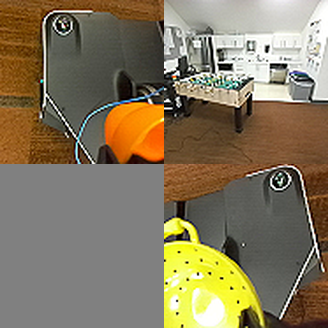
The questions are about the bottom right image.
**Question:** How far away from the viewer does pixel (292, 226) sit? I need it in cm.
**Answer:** It's about 41.5 cm away.

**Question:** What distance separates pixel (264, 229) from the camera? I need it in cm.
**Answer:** Close to 43.6 cm.

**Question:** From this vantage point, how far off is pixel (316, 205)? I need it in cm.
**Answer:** I'd estimate 66.2 cm.

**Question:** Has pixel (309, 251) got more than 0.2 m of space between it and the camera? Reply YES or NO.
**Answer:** YES

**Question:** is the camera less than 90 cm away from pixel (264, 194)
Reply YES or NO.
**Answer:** YES

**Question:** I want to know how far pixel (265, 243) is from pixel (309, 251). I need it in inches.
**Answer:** About 4.2 in, straight-line.

